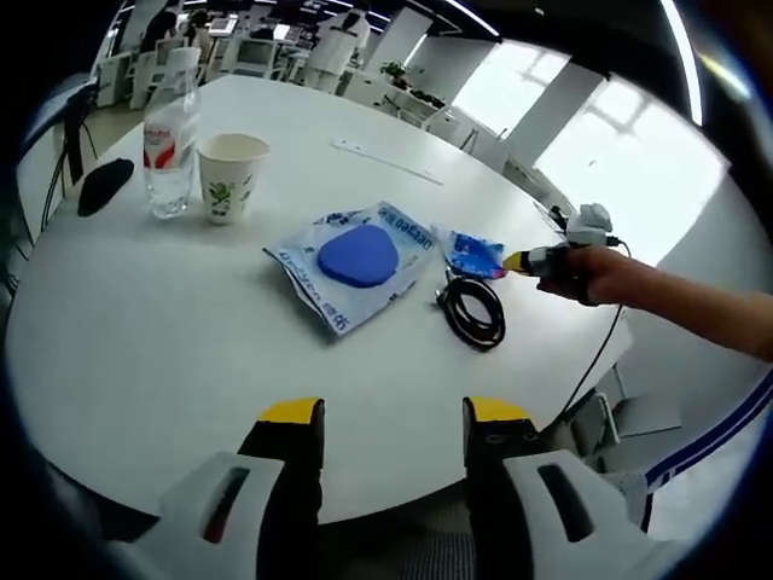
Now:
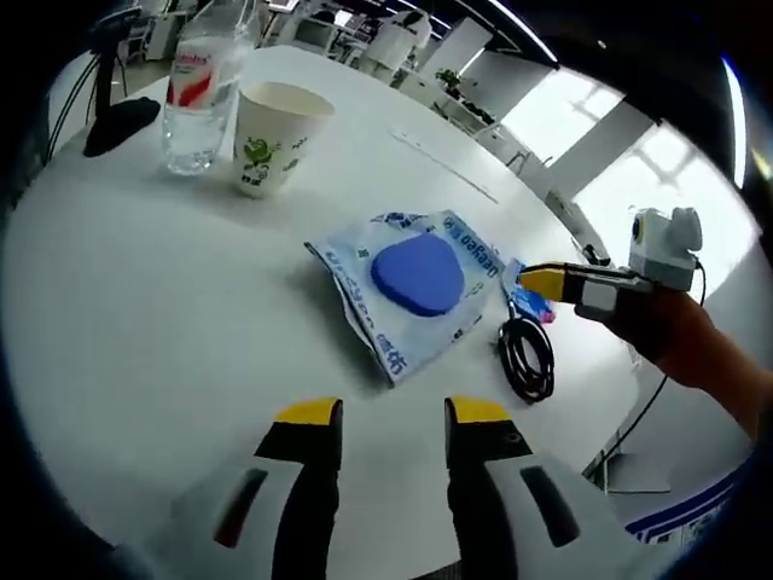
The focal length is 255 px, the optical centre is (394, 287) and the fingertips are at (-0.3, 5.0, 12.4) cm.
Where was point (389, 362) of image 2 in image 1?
[335, 322]
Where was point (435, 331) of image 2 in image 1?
[373, 297]
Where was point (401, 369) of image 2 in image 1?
[345, 326]
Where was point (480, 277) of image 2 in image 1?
[415, 251]
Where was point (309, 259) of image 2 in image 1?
[270, 260]
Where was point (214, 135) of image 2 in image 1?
[184, 185]
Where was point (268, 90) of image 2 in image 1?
[219, 143]
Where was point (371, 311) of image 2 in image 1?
[318, 288]
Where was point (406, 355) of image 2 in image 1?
[349, 316]
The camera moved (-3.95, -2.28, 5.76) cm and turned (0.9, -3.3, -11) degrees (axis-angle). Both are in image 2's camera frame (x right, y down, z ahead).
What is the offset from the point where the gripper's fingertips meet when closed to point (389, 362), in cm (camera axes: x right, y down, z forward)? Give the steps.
Same point in image 1: (335, 322)
Lens distortion: small
With the camera's turn undone = (335, 322) rotated by (-0.9, 3.3, 11) degrees = (344, 315)
Shift in y = 315 − 362 = -47 px
Pixels from centre = 315 − 287 = 28 px
Depth = (focal length × move down − pixels from centre × move ahead) / shift = (255 × (-2.28) − 28 × 5.76) / (-47) = (-581.4 − 161.28) / (-47) = -742.68 / (-47) = 15.8 cm
Right of the camera ≈ -0.3 cm
Down from the camera ≈ 4.8 cm
From the fingertips = (right, down, depth) − fingertips = (-0.3, 4.8, 15.8) − (-0.3, 5.0, 12.4) = (0.0, -0.2, 3.4) cm
Between the fingers? no
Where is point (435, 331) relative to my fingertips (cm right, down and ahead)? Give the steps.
Same point in image 1: (373, 297)
Lens distortion: small
With the camera's turn undone = (373, 297) rotated by (-0.9, 3.3, 11) degrees = (386, 298)
Shift in x = 386 − 435 = -49 px
Pixels from centre = 386 − 394 = -8 px
Depth = (focal length × move right − pixels from centre × move ahead) / shift = (255 × (-3.95) − (-8) × 5.76) / (-49) = (-1007.25 − (-46.08)) / (-49) = -961.17 / (-49) = 19.6 cm
Right of the camera = (x − centre x) × depth / focal length = (435 − 394) × 19.6 / 255 = 3.2 cm
Down from the camera = (y − centre y) × depth / focal length = (331 − 287) × 19.6 / 255 = 3.4 cm
From the fingertips = (right, down, depth) − fingertips = (3.2, 3.4, 19.6) − (-0.3, 5.0, 12.4) = (3.5, -1.6, 7.2) cm
Between the fingers? no
